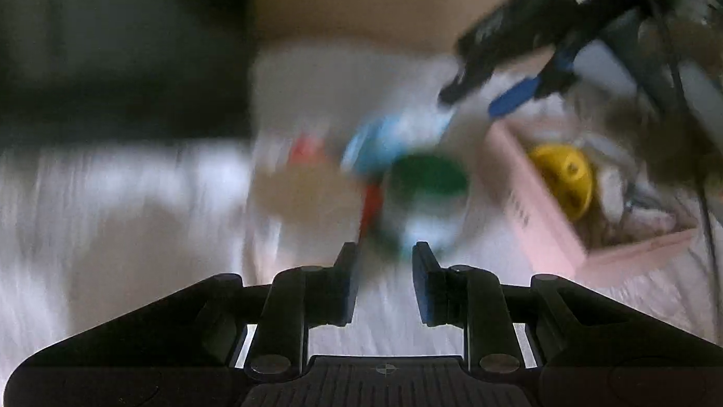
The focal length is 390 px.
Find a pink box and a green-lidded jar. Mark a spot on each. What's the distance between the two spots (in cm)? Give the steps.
Pink box: at (549, 239), depth: about 33.0 cm
Green-lidded jar: at (425, 187), depth: about 30.3 cm
Gap across the image: about 12.8 cm
Depth gap = 33.0 - 30.3 = 2.7 cm
Distance = sqrt(gap across the image^2 + depth gap^2) = sqrt(12.8^2 + 2.7^2) = 13.1 cm
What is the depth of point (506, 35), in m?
0.234
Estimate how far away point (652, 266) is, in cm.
35.4
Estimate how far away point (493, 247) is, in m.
0.368
